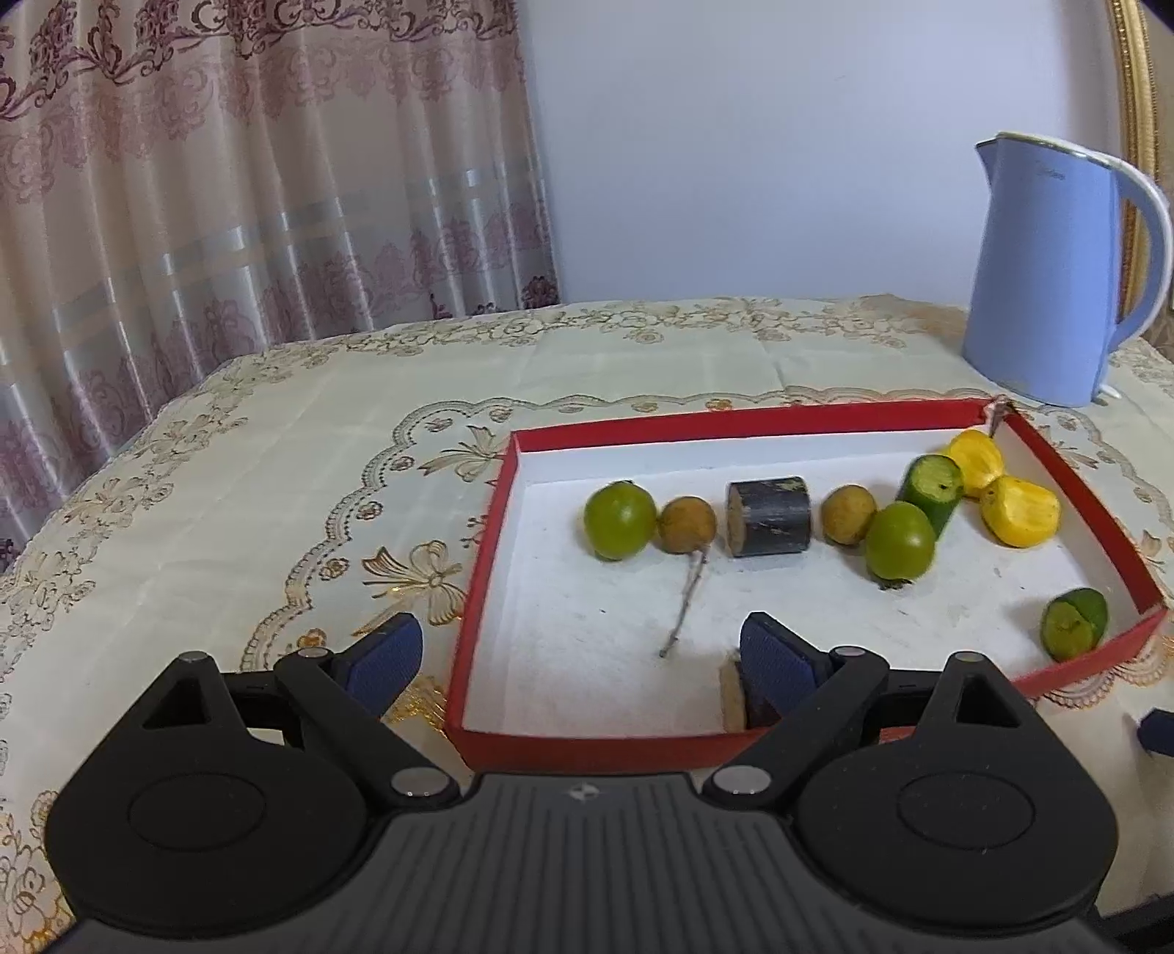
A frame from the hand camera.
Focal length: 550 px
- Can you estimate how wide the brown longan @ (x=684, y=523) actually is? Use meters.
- 0.027 m
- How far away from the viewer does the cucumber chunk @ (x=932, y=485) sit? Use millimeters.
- 227 mm
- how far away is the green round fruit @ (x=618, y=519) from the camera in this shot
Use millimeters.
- 243 mm
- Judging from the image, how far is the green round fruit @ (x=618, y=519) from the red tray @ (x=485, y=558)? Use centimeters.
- 6.1 cm
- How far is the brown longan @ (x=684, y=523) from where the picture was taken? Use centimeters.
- 24.3 cm
